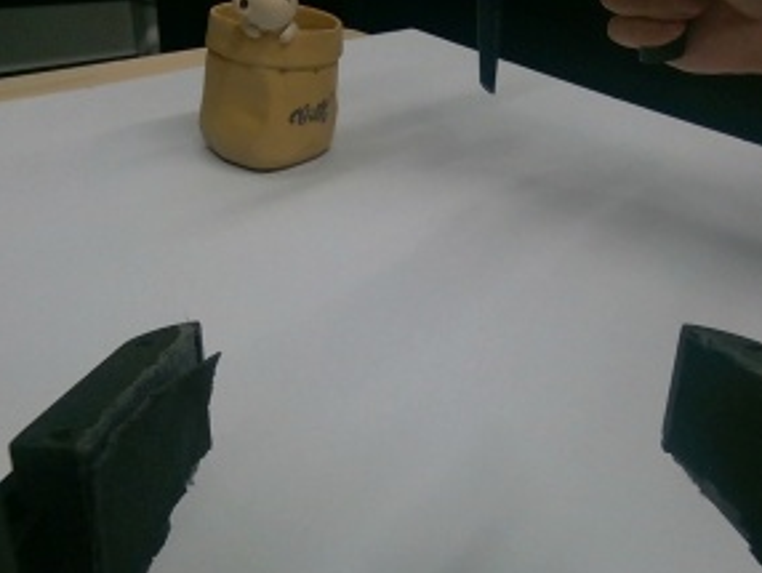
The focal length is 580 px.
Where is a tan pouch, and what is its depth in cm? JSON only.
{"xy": [270, 89], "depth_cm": 31.4}
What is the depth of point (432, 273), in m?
0.289
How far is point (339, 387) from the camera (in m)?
0.220
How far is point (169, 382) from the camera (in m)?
0.082
